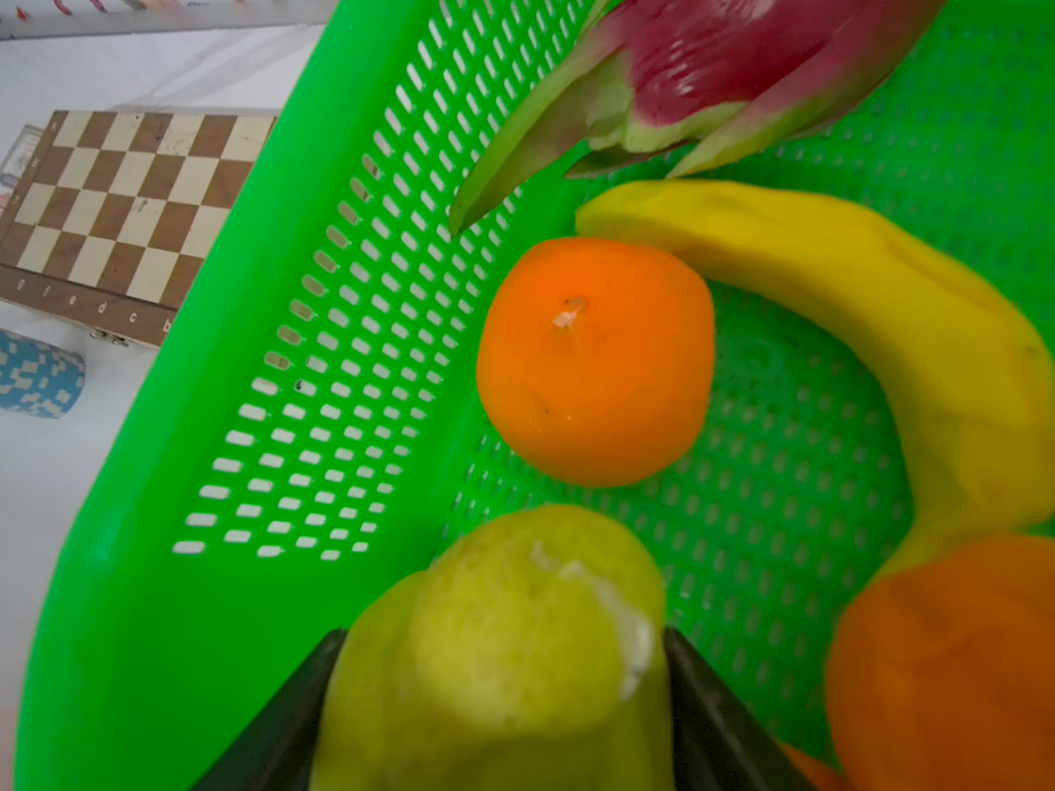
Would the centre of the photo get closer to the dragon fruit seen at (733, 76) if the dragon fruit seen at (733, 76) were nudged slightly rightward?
no
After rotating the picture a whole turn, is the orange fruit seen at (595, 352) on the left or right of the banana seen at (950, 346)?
left
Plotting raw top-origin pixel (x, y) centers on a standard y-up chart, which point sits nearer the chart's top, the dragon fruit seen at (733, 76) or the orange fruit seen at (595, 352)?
the orange fruit
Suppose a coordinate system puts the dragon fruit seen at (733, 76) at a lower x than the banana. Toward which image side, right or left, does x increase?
right
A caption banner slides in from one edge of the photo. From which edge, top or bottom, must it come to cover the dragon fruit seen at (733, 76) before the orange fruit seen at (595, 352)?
top
